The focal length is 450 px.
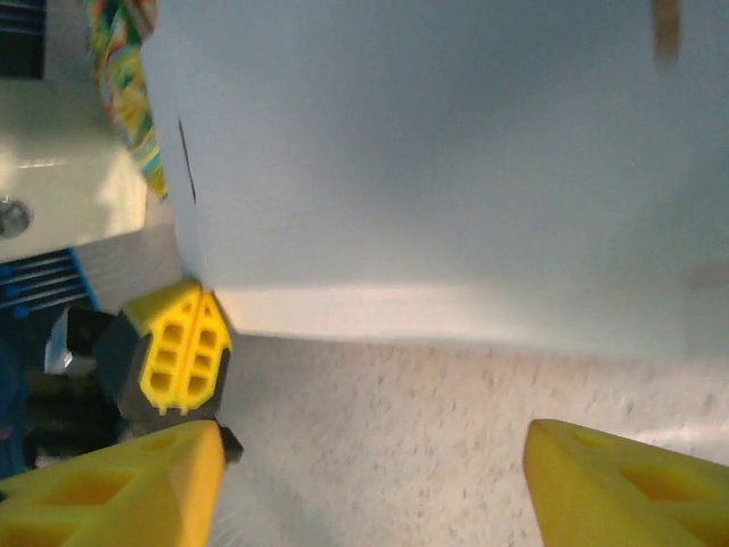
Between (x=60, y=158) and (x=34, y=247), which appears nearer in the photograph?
(x=60, y=158)

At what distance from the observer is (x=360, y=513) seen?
0.328 meters

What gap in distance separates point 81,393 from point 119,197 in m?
0.250

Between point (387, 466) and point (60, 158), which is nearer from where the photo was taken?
point (387, 466)

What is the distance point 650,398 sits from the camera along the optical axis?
163 mm

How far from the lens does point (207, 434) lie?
0.087 meters

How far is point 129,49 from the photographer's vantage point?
29.9 cm

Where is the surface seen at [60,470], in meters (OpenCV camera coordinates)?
(-0.049, 0.031, 0.070)

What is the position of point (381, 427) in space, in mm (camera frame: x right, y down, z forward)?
(9, 94, 281)

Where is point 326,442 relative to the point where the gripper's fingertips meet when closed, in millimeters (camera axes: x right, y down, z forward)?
(-31, 88, 240)

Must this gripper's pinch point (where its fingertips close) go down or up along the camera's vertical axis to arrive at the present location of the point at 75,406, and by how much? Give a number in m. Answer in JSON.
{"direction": "down", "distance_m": 0.028}

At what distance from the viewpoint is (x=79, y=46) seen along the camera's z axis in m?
0.454

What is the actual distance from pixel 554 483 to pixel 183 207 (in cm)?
20.9

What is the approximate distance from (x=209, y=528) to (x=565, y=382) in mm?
150

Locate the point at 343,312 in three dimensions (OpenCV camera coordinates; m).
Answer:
(-0.009, 0.014, 0.176)

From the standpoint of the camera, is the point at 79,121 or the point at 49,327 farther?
the point at 49,327

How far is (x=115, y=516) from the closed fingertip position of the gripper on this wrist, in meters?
0.049

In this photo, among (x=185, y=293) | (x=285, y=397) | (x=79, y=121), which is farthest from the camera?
(x=79, y=121)

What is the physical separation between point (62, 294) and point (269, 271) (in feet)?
2.376

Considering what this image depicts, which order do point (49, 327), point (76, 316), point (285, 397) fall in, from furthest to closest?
point (49, 327) > point (285, 397) > point (76, 316)

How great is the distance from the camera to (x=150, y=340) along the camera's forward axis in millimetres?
210

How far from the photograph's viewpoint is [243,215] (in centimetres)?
19.6

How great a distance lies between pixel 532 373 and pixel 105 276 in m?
0.630

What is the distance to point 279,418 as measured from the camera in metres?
0.374

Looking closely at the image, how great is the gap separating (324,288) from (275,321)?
0.152ft

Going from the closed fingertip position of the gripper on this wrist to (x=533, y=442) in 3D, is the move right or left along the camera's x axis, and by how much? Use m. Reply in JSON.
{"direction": "right", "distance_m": 0.032}

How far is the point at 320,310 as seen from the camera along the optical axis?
0.184 m
